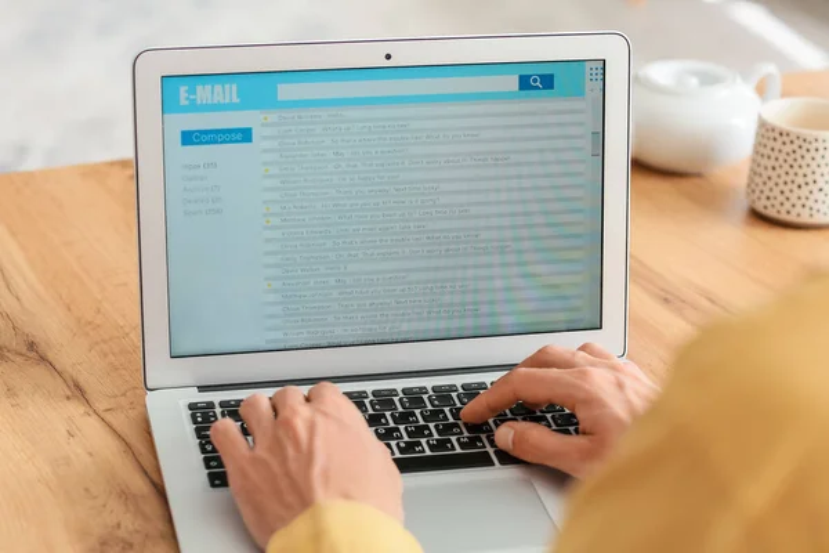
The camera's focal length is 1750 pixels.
The teapot lid or the screen bezel bigger?
screen bezel
What's the depth of the laptop keyboard in this frame? Give it in m. A rough figure will do.
1.2
How do the screen bezel and the white ceramic teapot compare, which is closer to the camera?
screen bezel
